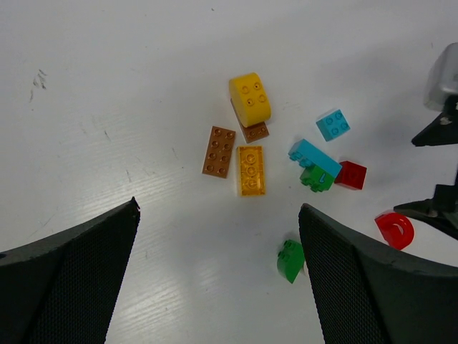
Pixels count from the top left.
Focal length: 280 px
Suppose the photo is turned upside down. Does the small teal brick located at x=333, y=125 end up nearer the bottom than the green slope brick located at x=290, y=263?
yes
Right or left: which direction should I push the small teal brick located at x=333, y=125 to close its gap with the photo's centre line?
left
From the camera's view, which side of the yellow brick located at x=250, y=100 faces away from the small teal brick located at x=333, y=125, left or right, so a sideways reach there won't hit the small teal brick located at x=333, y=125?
left
